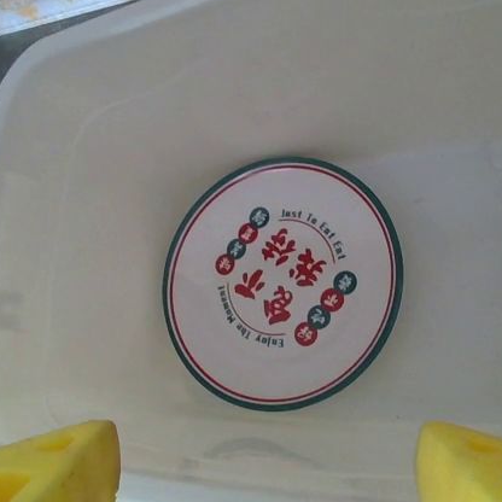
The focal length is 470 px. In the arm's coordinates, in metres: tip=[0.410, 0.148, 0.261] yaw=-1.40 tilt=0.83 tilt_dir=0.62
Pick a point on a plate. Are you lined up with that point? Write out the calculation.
Plate: at (281, 282)
Spot straight below the gripper: (428, 411)
Offset right in the image ≈ -0.090 m
Offset up in the image ≈ 0.089 m
Image right, in the arm's axes = (cos(yaw), sin(yaw)) = (cos(-1.40), sin(-1.40)) = (0.170, -0.985)
Image up, in the arm's axes = (-sin(yaw), cos(yaw)) = (0.985, 0.170)
Move = offset right × image right + offset up × image up = -0.090 × (0.170, -0.985) + 0.089 × (0.985, 0.170) = (0.072, 0.104) m
New position = tip + move = (0.410, 0.148) + (0.072, 0.104) = (0.482, 0.252) m
Length of the move = √(0.072² + 0.104²) = 0.126 m
Lined up (within 0.02 m)? 0.126 ≥ 0.02, so no
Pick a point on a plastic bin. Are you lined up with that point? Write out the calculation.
Plastic bin: at (485, 101)
Spot straight below the gripper: (428, 411)
Offset right in the image ≈ 0.056 m
Offset up in the image ≈ 0.178 m
Image right, in the arm's axes = (cos(yaw), sin(yaw)) = (cos(-1.40), sin(-1.40)) = (0.170, -0.985)
Image up, in the arm's axes = (-sin(yaw), cos(yaw)) = (0.985, 0.170)
Move = offset right × image right + offset up × image up = 0.056 × (0.170, -0.985) + 0.178 × (0.985, 0.170) = (0.185, -0.025) m
New position = tip + move = (0.410, 0.148) + (0.185, -0.025) = (0.595, 0.123) m
Length of the move = √(0.185² + (-0.025)²) = 0.187 m
Lined up (within 0.02 m)? 0.187 ≥ 0.02, so no
